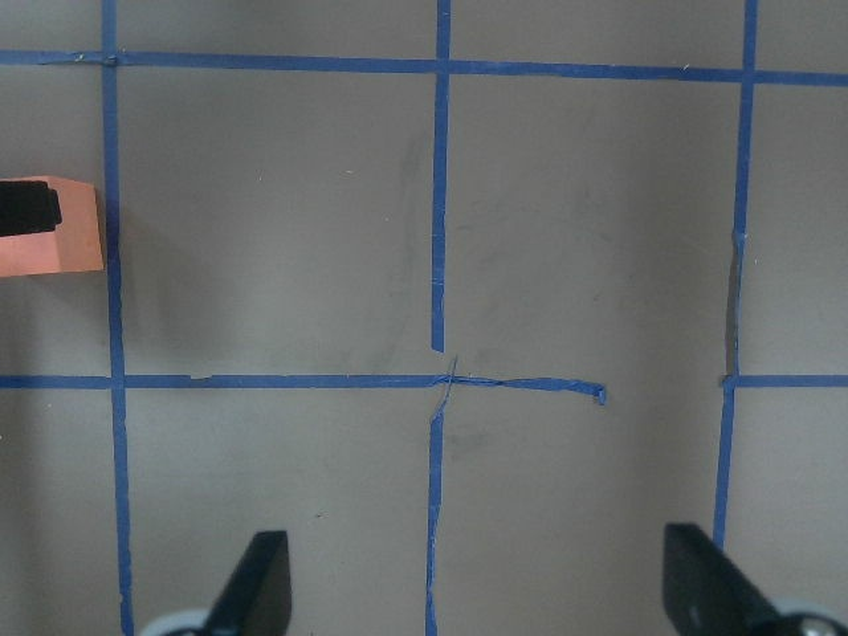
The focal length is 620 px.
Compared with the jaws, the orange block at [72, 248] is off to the left.
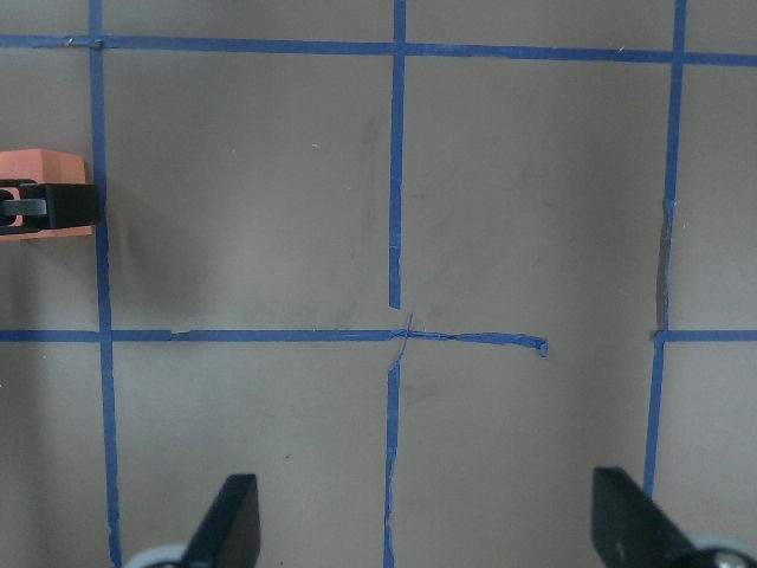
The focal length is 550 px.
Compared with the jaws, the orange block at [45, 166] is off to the left.
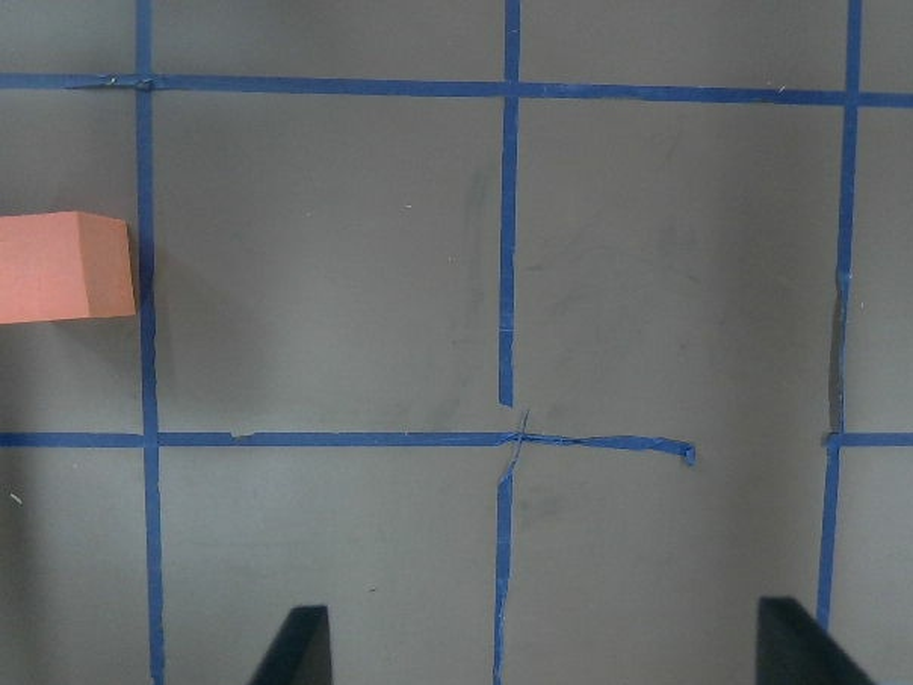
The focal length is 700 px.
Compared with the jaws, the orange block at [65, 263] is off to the left.
